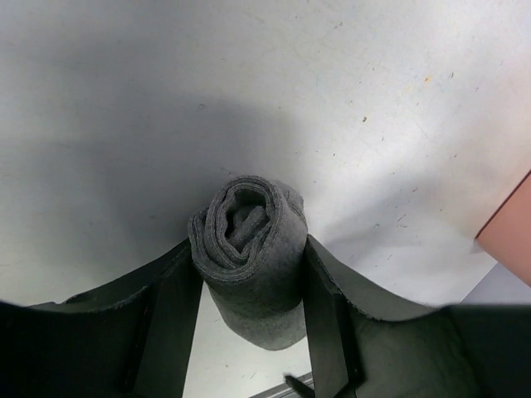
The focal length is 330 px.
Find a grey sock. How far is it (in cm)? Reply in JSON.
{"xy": [253, 289], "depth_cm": 11.7}
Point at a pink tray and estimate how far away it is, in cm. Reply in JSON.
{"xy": [510, 231], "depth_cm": 37.6}
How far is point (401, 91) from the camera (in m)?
0.17
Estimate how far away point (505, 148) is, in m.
0.29
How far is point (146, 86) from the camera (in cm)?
10.1
